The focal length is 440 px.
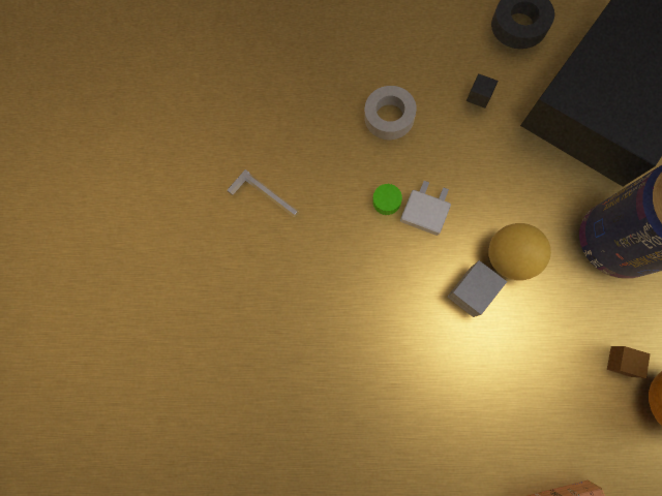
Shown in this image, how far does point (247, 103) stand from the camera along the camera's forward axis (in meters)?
0.53

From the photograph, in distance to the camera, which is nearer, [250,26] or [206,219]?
[206,219]

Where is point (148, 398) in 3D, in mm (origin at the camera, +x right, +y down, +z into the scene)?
(-189, 156, 459)

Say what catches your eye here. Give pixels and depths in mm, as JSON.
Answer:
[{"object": "block", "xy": [628, 362], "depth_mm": 413}, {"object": "cap", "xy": [387, 198], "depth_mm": 474}]

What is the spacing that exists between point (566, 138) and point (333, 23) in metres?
0.30

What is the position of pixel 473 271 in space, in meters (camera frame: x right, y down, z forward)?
(0.139, 0.023, 0.432)

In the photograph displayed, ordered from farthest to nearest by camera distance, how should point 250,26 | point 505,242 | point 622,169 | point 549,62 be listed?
1. point 250,26
2. point 549,62
3. point 622,169
4. point 505,242

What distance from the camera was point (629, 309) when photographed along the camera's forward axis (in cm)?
44.6

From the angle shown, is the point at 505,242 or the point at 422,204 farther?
the point at 422,204

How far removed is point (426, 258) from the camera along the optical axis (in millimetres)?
472

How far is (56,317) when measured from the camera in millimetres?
485

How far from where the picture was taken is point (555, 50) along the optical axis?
51.7cm

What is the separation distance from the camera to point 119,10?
22.54 inches

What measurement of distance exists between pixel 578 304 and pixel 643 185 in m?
0.14

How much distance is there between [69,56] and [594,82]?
24.08 inches

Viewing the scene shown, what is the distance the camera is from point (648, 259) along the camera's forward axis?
0.38m

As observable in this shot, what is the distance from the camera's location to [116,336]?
18.73 inches

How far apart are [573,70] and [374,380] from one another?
0.37 meters
